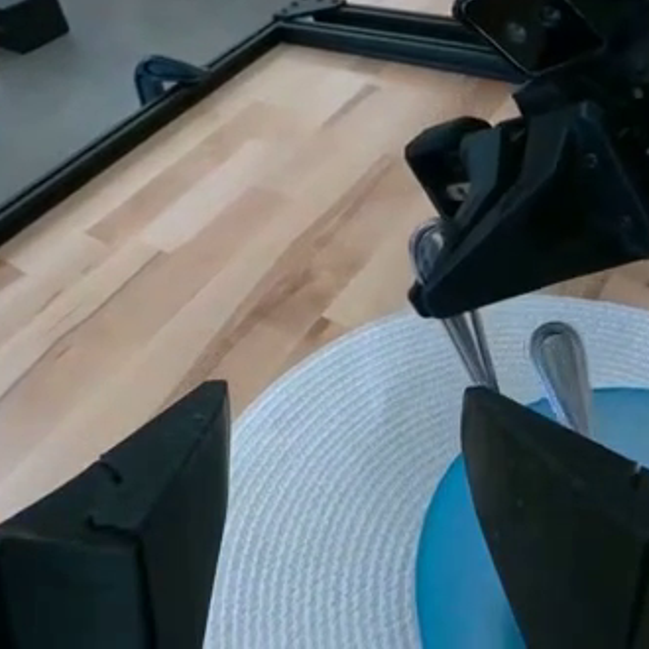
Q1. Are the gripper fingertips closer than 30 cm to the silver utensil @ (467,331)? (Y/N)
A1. Y

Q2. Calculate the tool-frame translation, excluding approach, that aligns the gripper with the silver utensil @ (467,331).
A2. right by 5.4 cm / down by 3.6 cm

